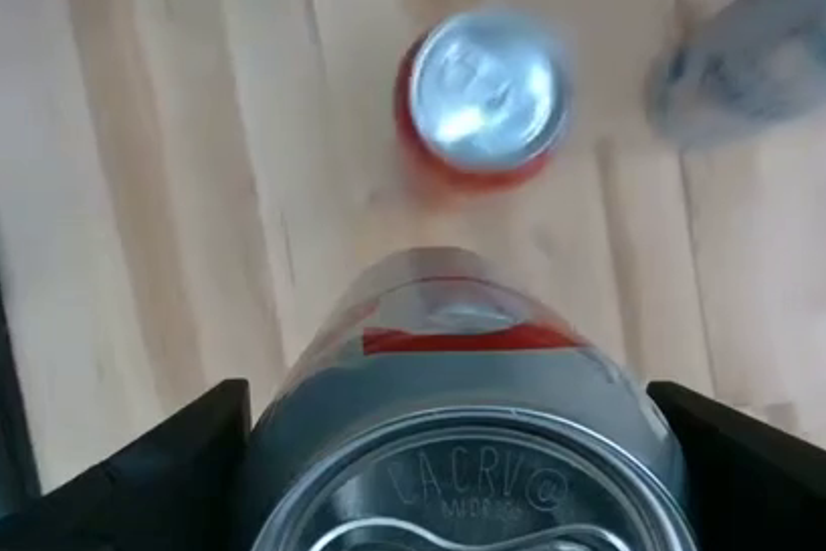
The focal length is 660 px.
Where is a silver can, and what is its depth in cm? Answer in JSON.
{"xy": [461, 493], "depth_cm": 7.4}
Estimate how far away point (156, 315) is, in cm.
34.5
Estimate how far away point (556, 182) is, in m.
0.345
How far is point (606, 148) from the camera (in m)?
0.345
